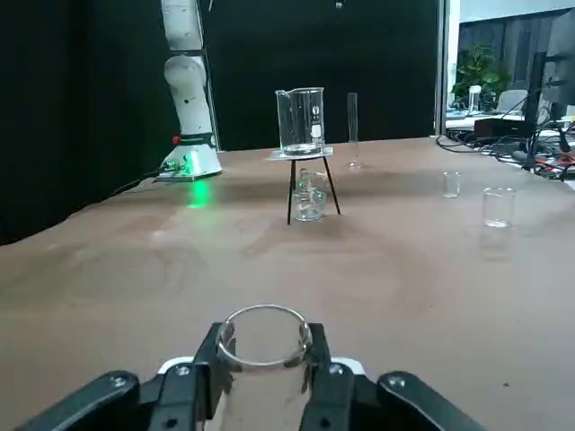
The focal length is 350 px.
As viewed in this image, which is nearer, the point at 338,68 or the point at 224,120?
the point at 338,68

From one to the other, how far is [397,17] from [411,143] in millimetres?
570

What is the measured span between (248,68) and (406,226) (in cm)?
141.3

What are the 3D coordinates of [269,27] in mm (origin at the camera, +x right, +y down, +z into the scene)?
(-90, -907, 1653)

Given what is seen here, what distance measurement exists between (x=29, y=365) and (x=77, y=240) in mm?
402

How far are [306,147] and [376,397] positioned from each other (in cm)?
57.3

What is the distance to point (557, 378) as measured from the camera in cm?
27.5

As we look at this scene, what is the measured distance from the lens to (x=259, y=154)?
1659mm

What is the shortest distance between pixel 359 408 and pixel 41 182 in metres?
0.958

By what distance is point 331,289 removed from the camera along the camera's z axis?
17.08 inches

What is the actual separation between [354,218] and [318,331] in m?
0.558

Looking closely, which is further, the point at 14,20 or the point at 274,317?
the point at 14,20

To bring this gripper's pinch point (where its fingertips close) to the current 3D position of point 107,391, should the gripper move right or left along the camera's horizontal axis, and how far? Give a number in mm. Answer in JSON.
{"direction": "left", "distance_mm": 42}

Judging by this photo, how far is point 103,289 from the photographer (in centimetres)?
48.5

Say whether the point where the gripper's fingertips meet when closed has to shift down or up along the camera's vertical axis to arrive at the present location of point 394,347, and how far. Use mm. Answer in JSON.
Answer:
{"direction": "down", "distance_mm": 68}

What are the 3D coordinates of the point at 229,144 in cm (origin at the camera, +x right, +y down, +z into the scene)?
(-32.1, -39.5, 188.6)

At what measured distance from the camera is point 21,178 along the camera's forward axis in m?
0.772

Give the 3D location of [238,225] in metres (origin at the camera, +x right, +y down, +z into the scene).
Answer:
(-0.101, 0.018, 0.699)

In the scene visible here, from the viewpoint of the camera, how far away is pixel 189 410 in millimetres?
81

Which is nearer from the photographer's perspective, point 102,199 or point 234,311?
point 234,311

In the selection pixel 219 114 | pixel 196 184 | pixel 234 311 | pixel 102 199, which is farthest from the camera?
pixel 219 114

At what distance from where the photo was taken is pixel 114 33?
1.078m

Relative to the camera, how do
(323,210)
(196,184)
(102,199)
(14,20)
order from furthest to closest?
(196,184), (102,199), (14,20), (323,210)

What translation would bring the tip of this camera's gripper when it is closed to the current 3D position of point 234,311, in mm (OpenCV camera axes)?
(-55, 56, 253)

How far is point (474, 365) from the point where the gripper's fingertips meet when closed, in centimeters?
22.9

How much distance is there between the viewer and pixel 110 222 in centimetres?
79.8

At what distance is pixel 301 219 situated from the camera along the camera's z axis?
694mm
